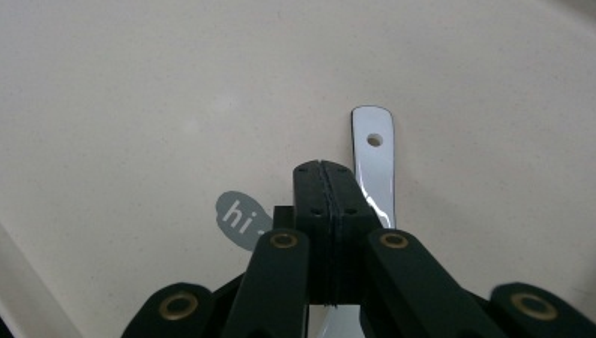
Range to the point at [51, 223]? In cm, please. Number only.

13

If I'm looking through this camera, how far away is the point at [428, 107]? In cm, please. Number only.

14

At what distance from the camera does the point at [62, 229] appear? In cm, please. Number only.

13

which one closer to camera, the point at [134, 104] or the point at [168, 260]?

point at [168, 260]

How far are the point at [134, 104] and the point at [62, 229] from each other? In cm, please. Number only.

6

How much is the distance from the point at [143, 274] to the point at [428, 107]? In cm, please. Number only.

14

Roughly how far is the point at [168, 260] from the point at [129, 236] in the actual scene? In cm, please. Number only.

2

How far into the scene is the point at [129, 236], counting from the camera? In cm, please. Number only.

13

